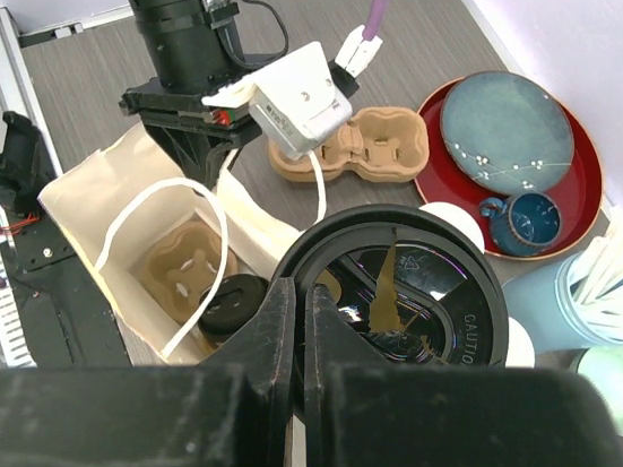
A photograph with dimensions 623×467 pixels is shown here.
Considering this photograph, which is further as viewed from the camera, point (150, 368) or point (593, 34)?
point (593, 34)

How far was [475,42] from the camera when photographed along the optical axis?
0.75 metres

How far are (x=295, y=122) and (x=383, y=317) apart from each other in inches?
4.44

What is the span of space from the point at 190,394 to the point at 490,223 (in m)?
0.64

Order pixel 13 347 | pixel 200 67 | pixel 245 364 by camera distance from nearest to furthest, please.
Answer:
pixel 245 364, pixel 200 67, pixel 13 347

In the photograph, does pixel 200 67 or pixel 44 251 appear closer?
pixel 200 67

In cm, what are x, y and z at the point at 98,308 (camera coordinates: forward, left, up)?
(54.3, 26.3, -9.2)

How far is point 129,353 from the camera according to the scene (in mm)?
532

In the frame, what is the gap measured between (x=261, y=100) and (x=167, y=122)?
0.10 metres

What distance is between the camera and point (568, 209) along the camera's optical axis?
65.7 centimetres

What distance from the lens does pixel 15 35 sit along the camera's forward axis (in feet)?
2.14

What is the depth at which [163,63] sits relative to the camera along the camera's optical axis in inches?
10.39

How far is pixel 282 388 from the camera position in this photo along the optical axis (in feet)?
0.20

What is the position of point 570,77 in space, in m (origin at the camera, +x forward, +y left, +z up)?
(0.684, -0.402, 0.242)

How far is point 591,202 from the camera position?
2.151 ft

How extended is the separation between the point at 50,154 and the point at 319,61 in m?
0.51

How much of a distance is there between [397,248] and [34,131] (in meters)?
0.49

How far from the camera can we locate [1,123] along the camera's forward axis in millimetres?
446

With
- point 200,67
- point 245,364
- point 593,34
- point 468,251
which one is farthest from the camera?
point 593,34

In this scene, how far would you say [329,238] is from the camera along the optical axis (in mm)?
158

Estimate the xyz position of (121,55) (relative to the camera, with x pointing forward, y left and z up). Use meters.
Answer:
(0.659, 0.285, 0.266)

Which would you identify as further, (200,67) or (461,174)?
(461,174)

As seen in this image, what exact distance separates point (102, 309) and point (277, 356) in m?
0.53
